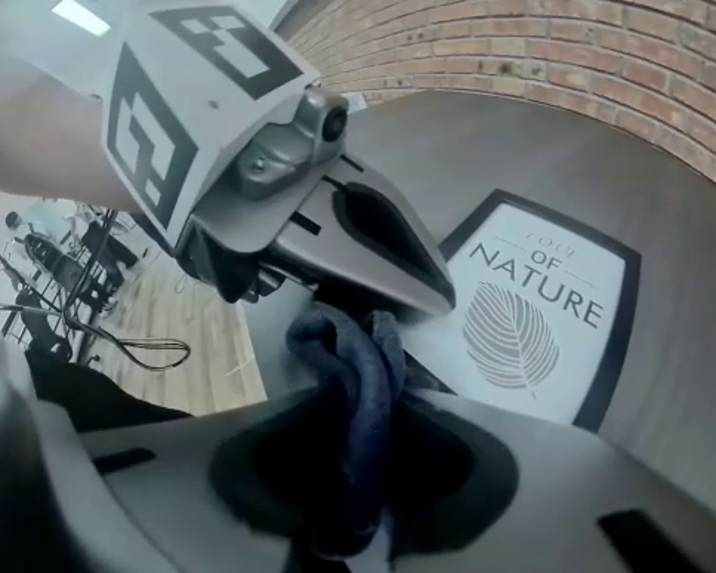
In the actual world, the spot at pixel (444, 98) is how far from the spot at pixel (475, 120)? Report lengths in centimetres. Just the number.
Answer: 29.3
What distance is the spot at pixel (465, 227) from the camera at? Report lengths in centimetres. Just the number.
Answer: 18.5
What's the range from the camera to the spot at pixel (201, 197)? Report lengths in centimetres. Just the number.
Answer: 6.6
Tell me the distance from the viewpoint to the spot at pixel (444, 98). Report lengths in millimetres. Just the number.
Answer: 541
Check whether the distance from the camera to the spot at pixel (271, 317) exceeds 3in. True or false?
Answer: true
